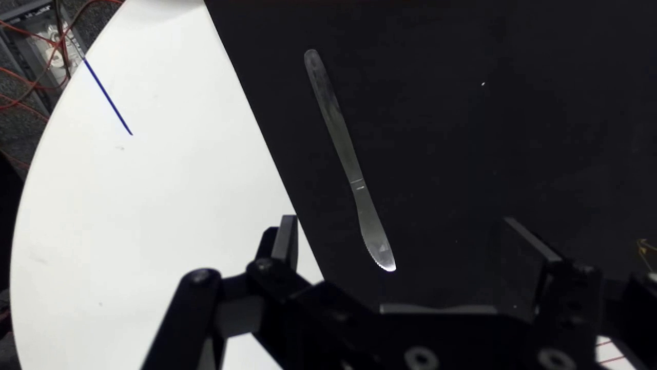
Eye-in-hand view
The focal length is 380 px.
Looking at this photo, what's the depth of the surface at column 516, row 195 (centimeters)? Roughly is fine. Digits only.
32
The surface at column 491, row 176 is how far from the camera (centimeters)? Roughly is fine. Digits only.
32
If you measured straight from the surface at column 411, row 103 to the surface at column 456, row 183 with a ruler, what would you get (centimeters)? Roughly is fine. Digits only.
8
